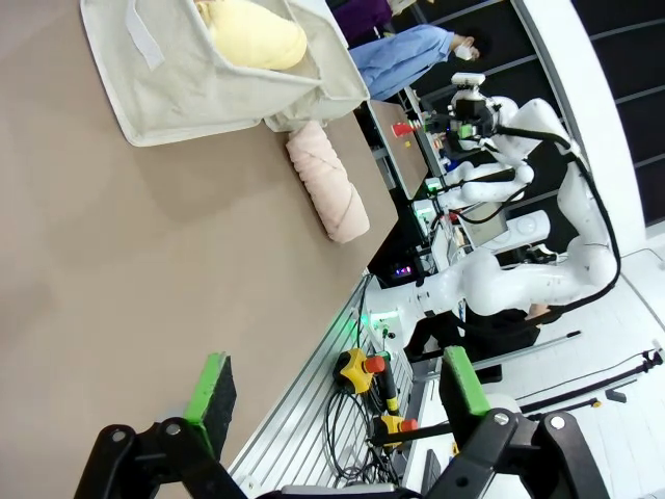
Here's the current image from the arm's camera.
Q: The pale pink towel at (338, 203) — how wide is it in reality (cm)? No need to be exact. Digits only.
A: 7
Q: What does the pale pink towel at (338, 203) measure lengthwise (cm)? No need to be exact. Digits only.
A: 21
